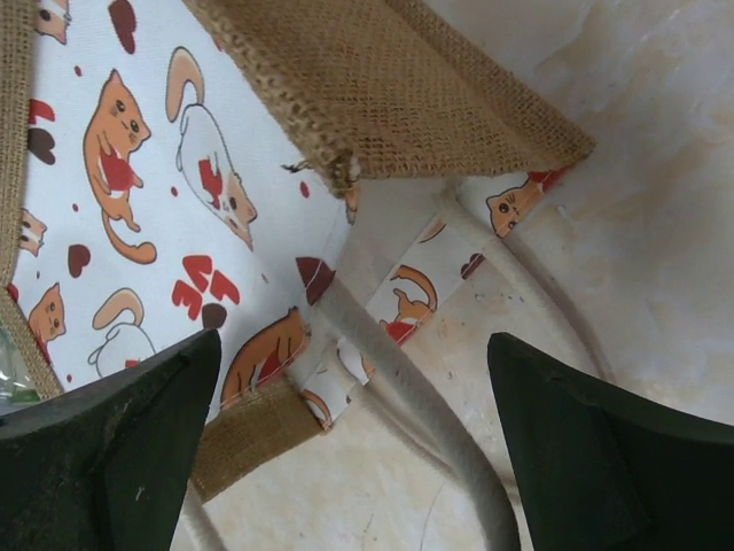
[INFO] the white loop handles at <396, 373> z distance from camera: 11.1 centimeters
[INFO] depth to the point at <284, 333>: 13.7 centimeters
[INFO] the point at <694, 324> depth from viewpoint: 15.3 centimeters
[INFO] the point at <194, 278> observed depth: 16.5 centimeters
[INFO] sensor-to-point at <699, 23> distance: 14.1 centimeters
[INFO] the point at <194, 278> distance from the point at <148, 439>: 7.9 centimeters
[INFO] the point at <525, 196> distance from lens: 18.2 centimeters
[INFO] estimated depth of the point at <148, 439>: 9.6 centimeters
